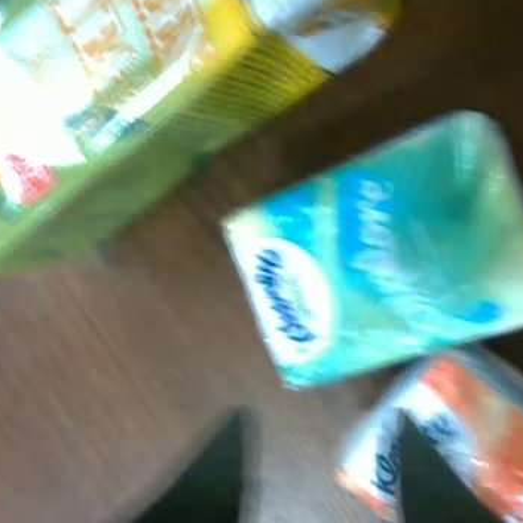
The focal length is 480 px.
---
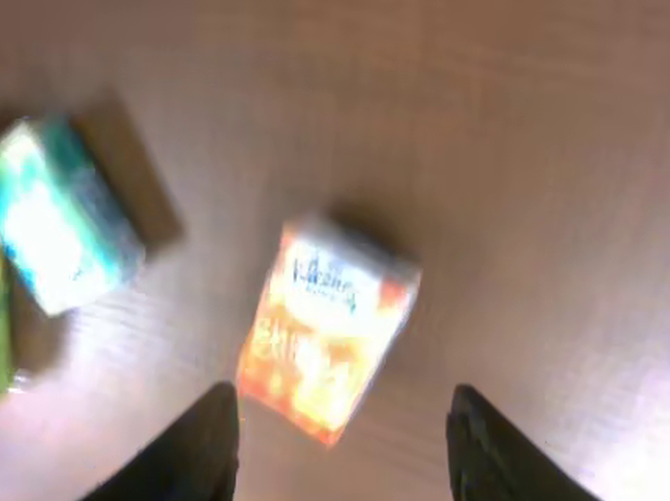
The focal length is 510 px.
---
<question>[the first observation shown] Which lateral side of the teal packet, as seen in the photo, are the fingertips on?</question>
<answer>Left.</answer>
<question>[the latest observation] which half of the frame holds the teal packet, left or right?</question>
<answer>Left.</answer>
